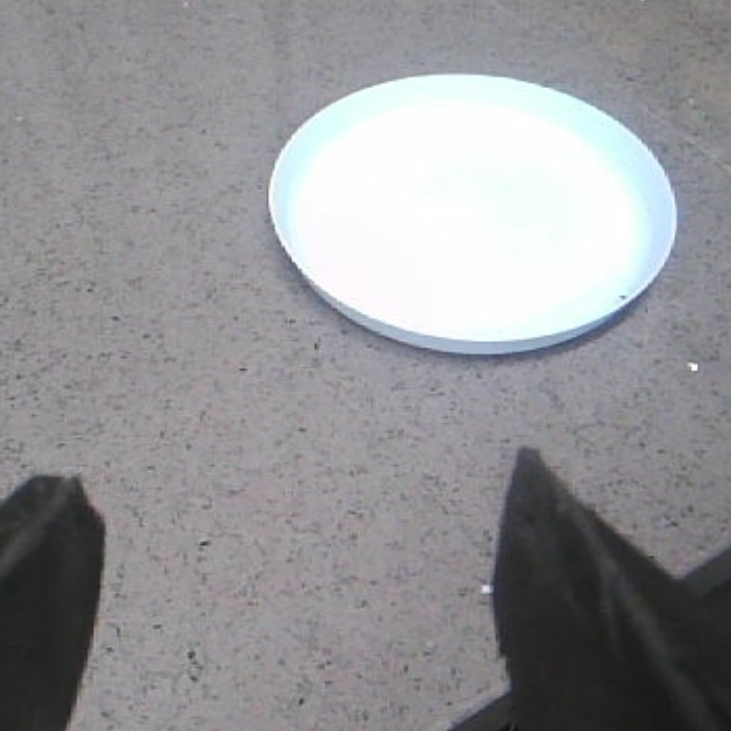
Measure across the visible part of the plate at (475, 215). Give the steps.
Real span: about 18.0 cm
Opposite edges: (271, 214), (675, 214)
Span in pixels = 675 - 271 = 404 px
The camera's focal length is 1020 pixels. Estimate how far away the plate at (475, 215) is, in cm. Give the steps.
Distance from the camera = focal length * real span / span in pixels = 1020 * 18.0 / 404 = 45.4 cm
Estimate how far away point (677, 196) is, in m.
0.486
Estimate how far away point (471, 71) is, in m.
0.562
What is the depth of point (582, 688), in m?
0.095
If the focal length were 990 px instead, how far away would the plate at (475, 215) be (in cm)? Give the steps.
Distance from the camera = focal length * real span / span in pixels = 990 * 18.0 / 404 = 44.1 cm
